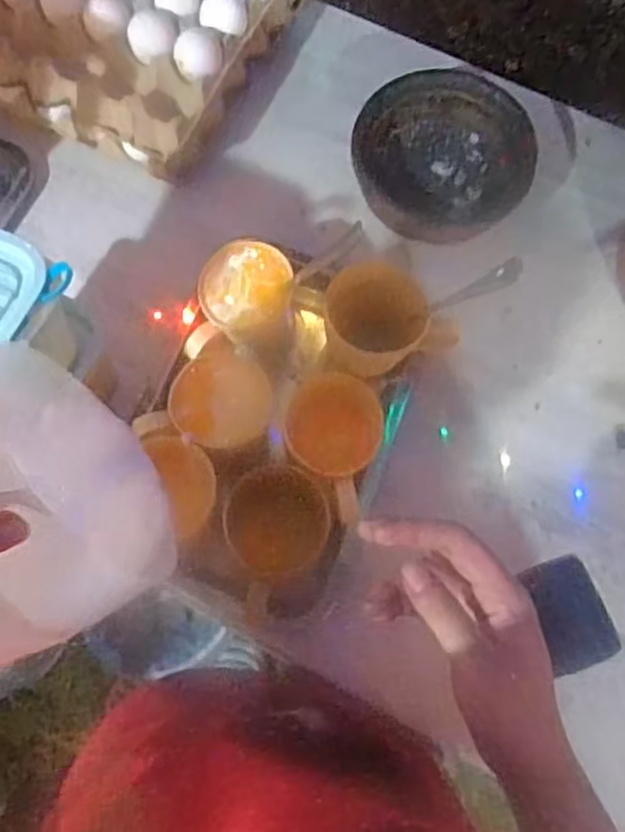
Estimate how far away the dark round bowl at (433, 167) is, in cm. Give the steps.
Endpoints: (350, 152), (538, 152)
Real size: about 17.7 cm
Apparent size = 538 - 350 = 188 px
Focal length: about 720 px
Depth = focal length * real size / apparent size = 720 * 17.7 / 188 = 67.8 cm
